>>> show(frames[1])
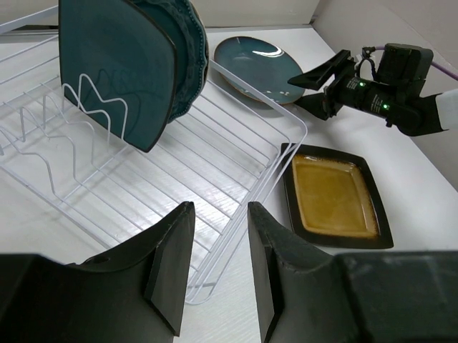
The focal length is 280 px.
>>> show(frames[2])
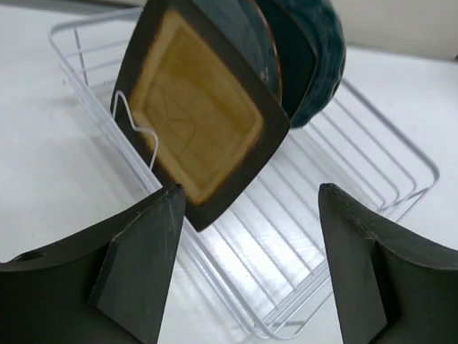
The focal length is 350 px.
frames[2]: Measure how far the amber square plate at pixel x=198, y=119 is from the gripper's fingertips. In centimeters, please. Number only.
20.0
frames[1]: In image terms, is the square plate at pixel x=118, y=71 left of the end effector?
Yes.
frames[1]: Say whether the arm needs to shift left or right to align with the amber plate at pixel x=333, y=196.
right
